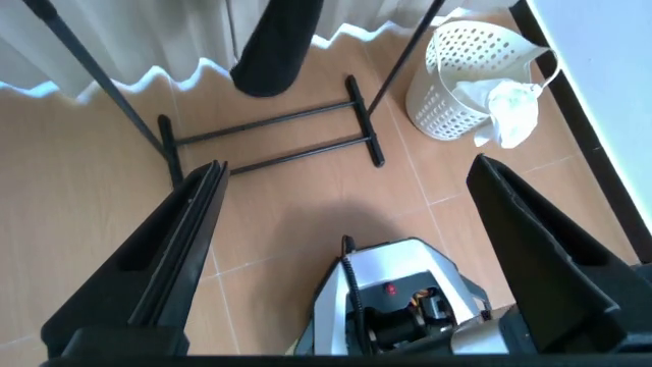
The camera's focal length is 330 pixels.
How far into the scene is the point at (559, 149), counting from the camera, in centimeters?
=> Its depth is about 151.6 cm.
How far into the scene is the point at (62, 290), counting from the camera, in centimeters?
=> Its depth is about 107.4 cm.
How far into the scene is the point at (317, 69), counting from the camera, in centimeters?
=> Its depth is about 145.1 cm.
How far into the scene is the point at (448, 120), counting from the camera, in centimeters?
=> Its depth is about 123.5 cm.
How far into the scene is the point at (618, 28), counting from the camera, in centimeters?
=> Its depth is about 130.2 cm.
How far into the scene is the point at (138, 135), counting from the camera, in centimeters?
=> Its depth is about 126.1 cm.
